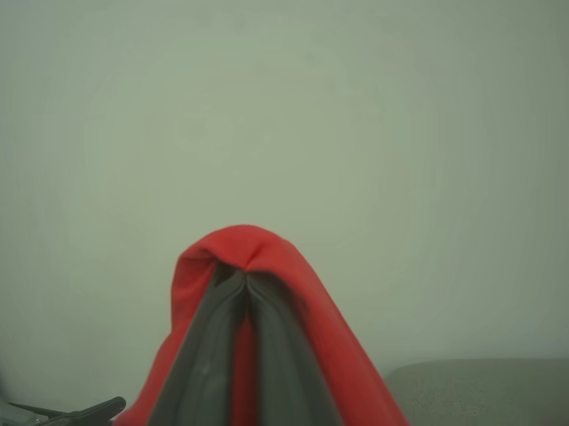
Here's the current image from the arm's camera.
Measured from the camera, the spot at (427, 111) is 19.0 inches away.
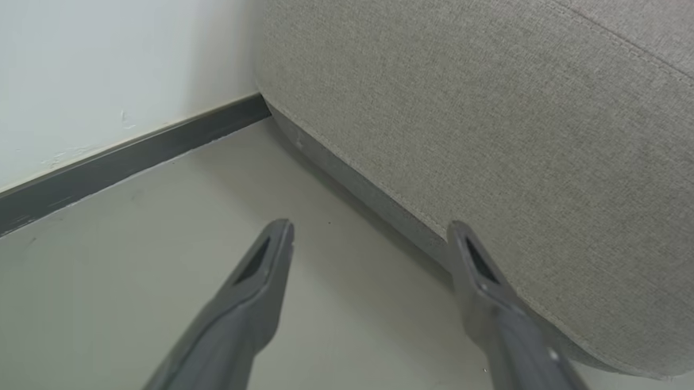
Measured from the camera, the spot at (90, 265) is 16.0 inches away.
